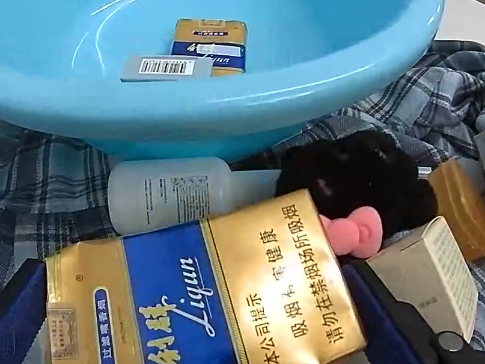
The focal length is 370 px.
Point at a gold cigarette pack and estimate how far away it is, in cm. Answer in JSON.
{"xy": [210, 40], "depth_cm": 25.4}
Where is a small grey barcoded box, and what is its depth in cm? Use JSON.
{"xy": [167, 67], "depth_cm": 18.6}
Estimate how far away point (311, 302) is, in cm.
9.3
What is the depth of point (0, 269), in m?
0.17
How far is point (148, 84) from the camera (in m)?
0.11
